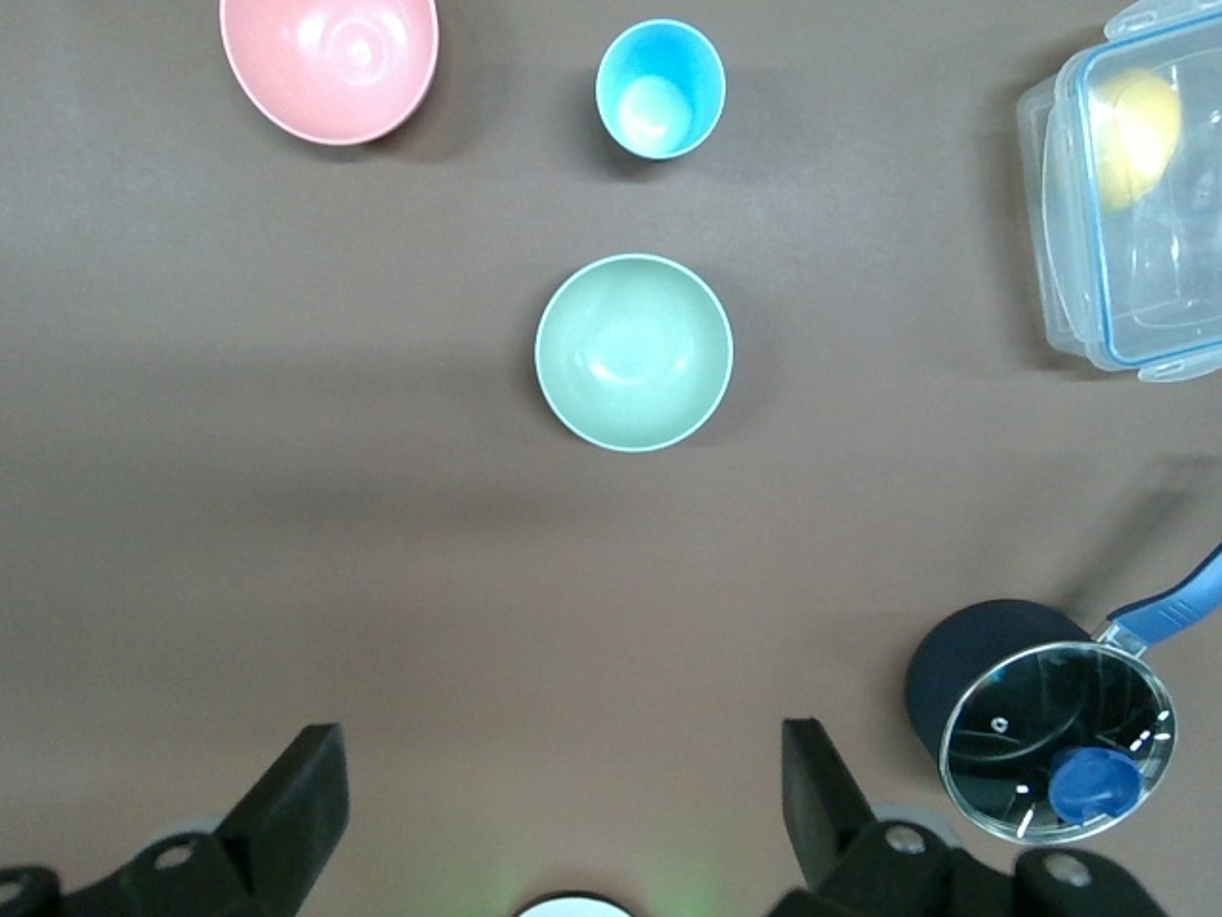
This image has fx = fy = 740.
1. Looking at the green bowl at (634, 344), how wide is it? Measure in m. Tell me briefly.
Width-wise, the green bowl at (634, 344) comes in at 0.137 meters.
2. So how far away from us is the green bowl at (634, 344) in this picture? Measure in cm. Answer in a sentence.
Relative to the camera, the green bowl at (634, 344) sits at a depth of 55.5 centimeters.
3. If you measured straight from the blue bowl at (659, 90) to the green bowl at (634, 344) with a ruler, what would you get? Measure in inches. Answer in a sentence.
The straight-line distance between the blue bowl at (659, 90) and the green bowl at (634, 344) is 6.9 inches.
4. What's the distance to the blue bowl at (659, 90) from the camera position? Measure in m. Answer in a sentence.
The distance from the camera to the blue bowl at (659, 90) is 0.507 meters.
